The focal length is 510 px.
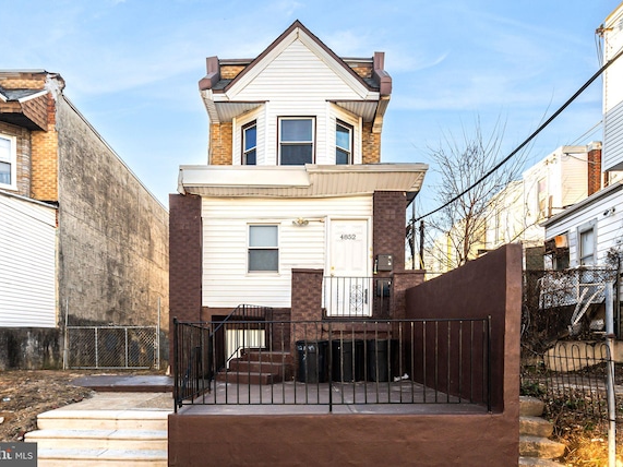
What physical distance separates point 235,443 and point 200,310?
5.99 meters

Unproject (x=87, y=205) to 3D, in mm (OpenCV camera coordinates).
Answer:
(-7651, -953, 17523)

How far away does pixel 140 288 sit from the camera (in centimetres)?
2344

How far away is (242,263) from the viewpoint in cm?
1147

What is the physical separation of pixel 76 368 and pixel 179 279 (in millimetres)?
5526

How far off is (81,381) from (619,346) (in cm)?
1135

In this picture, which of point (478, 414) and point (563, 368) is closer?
point (478, 414)

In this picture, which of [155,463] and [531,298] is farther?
[531,298]

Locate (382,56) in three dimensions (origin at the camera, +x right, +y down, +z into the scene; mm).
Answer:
(1852, -4633, 13392)

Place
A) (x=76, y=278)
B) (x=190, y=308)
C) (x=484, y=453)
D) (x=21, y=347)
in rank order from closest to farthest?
(x=484, y=453)
(x=190, y=308)
(x=21, y=347)
(x=76, y=278)

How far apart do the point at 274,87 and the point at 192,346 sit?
25.4ft

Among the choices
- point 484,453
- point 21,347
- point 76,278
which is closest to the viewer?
point 484,453

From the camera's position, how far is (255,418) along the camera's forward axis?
542cm

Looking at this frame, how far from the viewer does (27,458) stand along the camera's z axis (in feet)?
19.6

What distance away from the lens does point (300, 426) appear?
541 cm

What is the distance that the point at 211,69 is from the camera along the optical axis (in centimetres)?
1319

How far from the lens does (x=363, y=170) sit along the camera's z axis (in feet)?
34.8

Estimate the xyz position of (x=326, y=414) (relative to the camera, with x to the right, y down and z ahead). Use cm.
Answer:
(16, 192, 545)

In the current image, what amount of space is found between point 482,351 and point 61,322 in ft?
44.0

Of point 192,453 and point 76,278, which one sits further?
point 76,278

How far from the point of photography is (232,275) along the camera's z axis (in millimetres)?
11459

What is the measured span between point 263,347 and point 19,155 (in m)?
9.56

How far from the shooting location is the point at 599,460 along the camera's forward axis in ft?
18.5
